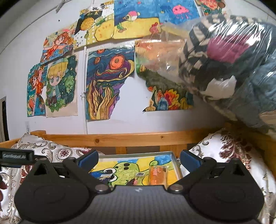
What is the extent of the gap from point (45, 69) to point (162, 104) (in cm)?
78.6

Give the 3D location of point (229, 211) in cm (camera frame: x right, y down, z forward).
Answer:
(3.6, 3.7, 3.1)

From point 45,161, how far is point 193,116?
592mm

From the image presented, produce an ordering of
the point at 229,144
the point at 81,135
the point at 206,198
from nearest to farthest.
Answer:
the point at 206,198
the point at 229,144
the point at 81,135

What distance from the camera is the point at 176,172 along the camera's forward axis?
0.393 meters

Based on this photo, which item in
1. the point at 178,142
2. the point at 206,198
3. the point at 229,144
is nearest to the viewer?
the point at 206,198

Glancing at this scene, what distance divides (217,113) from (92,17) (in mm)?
907

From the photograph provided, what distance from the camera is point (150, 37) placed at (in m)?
0.544

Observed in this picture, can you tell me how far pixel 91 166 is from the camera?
106 millimetres

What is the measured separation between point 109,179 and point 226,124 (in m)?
0.560

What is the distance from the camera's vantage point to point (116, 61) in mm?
583

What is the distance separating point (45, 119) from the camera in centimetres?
65.2

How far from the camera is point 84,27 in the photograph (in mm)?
573

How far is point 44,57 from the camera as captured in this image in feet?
2.059

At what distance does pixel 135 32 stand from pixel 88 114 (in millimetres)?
492

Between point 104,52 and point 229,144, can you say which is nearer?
point 229,144

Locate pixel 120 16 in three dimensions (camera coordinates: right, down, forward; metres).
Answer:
(-0.108, -0.589, 0.554)

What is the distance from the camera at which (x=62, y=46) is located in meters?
0.603

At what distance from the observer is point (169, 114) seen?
577mm

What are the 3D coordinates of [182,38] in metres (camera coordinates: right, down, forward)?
(0.218, -0.414, 0.528)

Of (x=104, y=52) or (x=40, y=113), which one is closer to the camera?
(x=104, y=52)

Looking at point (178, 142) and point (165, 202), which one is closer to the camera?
point (165, 202)

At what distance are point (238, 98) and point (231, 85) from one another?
39 millimetres
